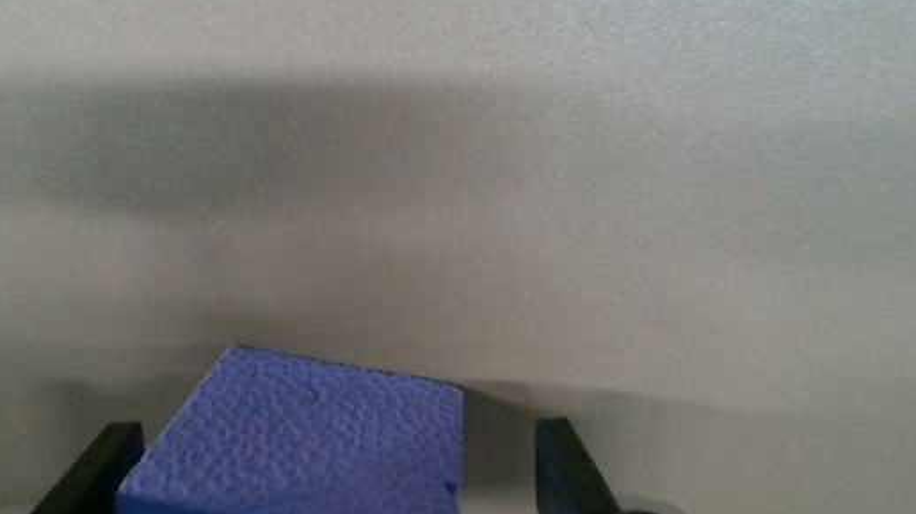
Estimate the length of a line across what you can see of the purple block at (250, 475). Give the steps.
Actual span: about 6.1 cm
Edges: (128, 475), (459, 475)
Apparent span = 459 - 128 = 331 px
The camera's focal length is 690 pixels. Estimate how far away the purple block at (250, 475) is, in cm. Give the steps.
Distance = focal length * actual span / apparent span = 690 * 6.1 / 331 = 12.7 cm
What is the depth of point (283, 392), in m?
0.152
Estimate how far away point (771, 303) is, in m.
0.150
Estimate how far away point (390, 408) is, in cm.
15.1
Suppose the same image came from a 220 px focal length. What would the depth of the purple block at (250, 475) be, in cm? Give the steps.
Distance = focal length * actual span / apparent span = 220 * 6.1 / 331 = 4.1 cm
